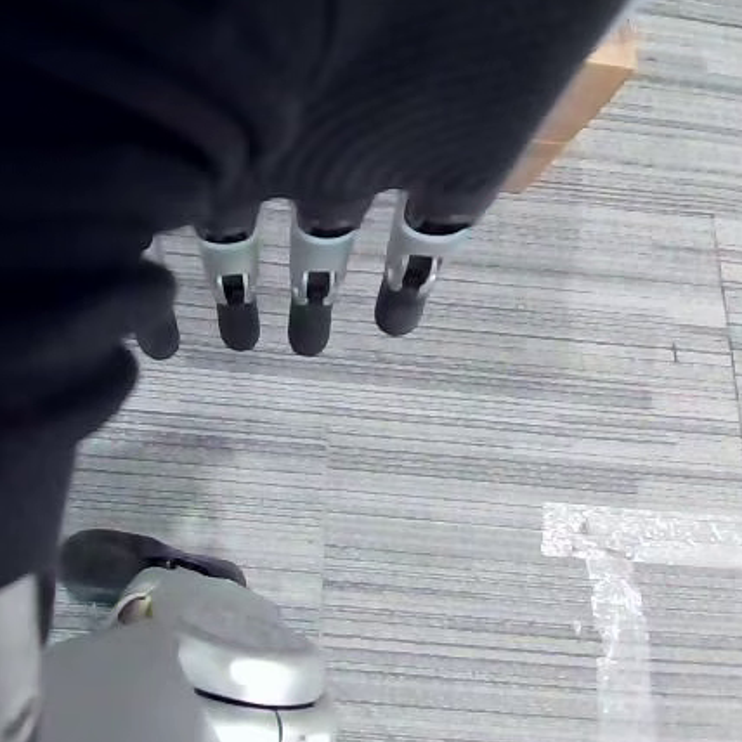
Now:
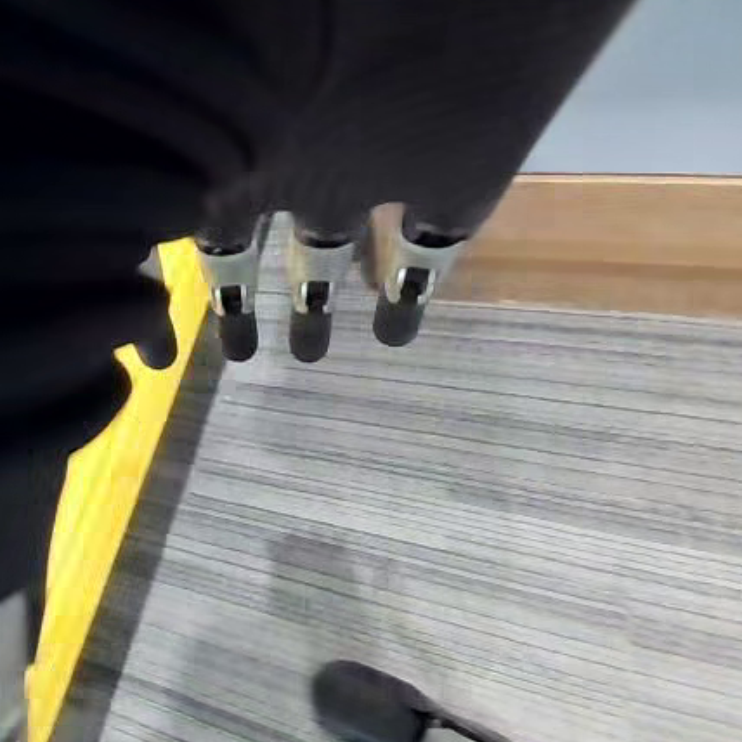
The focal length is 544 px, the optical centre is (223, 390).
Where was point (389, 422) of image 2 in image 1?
hidden
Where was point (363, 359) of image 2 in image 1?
hidden
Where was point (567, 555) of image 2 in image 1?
[282, 402]
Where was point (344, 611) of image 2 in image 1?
[89, 482]
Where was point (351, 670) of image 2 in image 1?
[94, 536]
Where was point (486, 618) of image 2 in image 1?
[216, 465]
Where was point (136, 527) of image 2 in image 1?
out of view
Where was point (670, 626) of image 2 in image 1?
[356, 449]
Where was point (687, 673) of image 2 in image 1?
[367, 484]
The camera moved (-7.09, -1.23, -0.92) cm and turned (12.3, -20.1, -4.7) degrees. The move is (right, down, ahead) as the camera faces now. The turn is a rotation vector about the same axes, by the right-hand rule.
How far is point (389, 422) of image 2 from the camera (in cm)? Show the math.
Same point in image 1: hidden, so can't triangulate
Depth by eye ≈ 57.9 cm
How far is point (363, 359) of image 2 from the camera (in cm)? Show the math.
Same point in image 1: hidden, so can't triangulate
Depth by eye ≈ 61.9 cm
